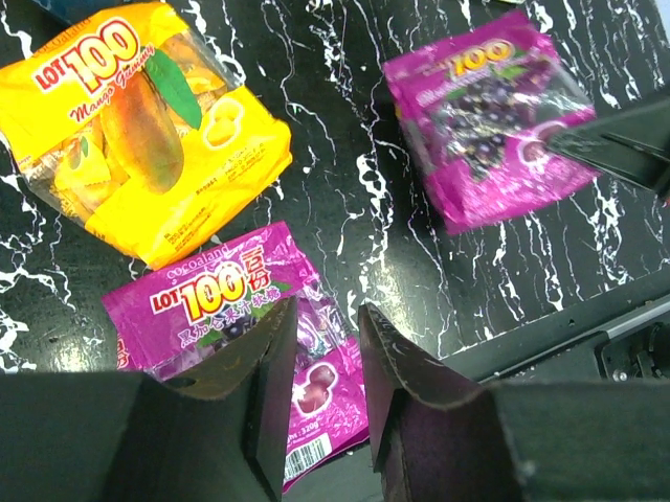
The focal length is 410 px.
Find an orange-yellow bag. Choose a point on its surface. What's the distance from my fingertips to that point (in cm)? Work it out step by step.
Where the fingertips would meet: at (331, 307), depth ≈ 14.9 cm
Orange-yellow bag: at (131, 131), depth ≈ 25.5 cm
Ahead = object depth - fingertip depth = 25.5 - 14.9 = 10.6 cm
Right of the fingertips ≈ -12.7 cm
Down from the fingertips ≈ -9.7 cm
Distance = sqrt(ahead^2 + right^2 + down^2) = sqrt(10.6^2 + (-12.7)^2 + (-9.7)^2) = 19.2 cm
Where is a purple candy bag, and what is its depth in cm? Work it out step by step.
Position in the image: (483, 96)
Opposite edges: (464, 34), (533, 209)
Size in the image = sqrt((533 - 464)^2 + (209 - 34)^2) = 188 px
True size ≈ 15.5 cm
Depth = focal length * true size / size in the image = 410 * 15.5 / 188 = 33.8 cm
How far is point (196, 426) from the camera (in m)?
0.048
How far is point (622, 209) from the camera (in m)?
0.511
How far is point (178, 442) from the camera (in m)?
0.045
